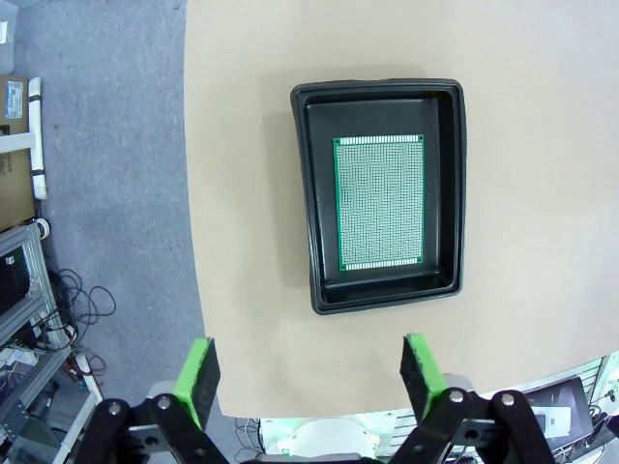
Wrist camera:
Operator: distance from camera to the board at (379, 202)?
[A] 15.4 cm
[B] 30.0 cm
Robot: B
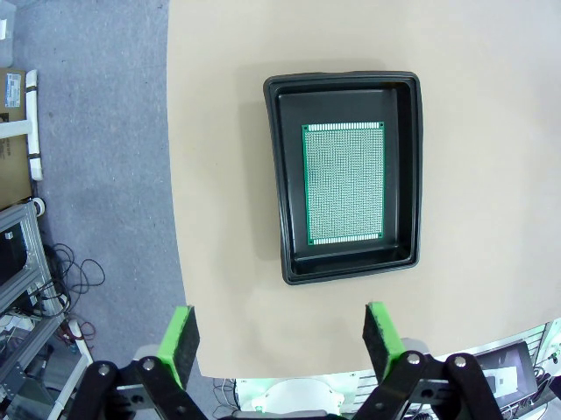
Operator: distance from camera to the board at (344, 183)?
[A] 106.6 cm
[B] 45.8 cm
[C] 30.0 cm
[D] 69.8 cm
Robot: C
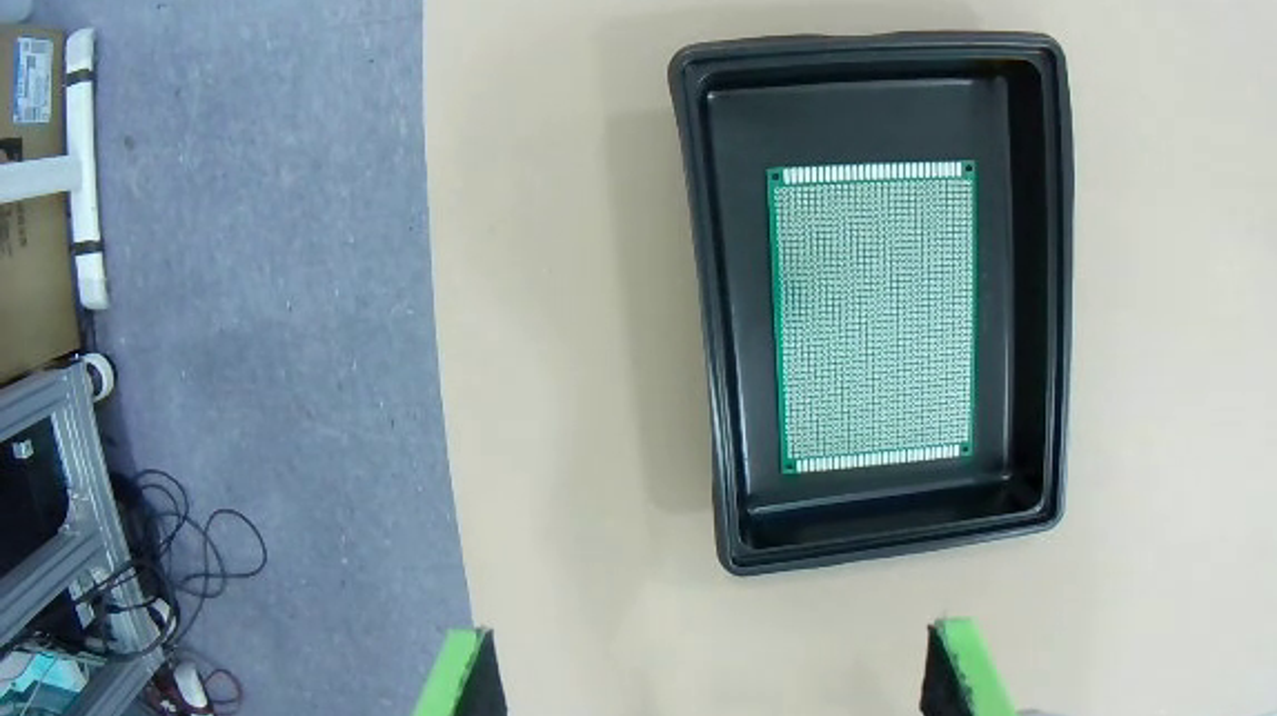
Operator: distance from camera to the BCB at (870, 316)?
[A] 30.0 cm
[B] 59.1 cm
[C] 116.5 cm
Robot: A
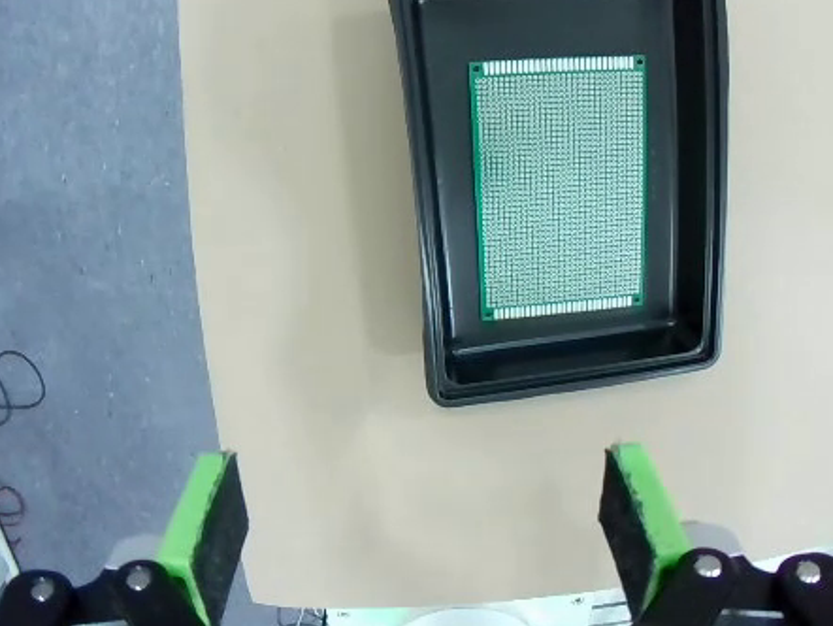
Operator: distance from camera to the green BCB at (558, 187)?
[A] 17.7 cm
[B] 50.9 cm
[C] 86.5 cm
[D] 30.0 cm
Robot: D
